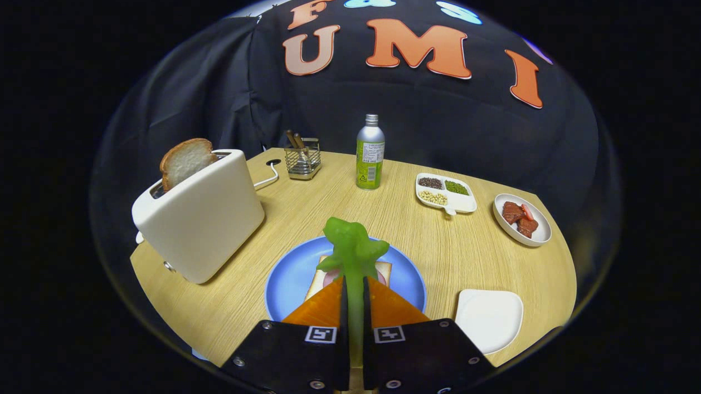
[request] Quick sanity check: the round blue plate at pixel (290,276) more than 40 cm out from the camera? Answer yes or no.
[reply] no
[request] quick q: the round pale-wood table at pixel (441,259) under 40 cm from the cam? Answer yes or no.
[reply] yes
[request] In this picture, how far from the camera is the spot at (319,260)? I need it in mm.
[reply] ~242 mm
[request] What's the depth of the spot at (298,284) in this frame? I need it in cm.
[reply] ~21.2 cm
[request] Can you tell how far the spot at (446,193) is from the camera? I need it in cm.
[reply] ~40.6 cm
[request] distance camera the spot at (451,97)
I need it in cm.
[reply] ~45.5 cm
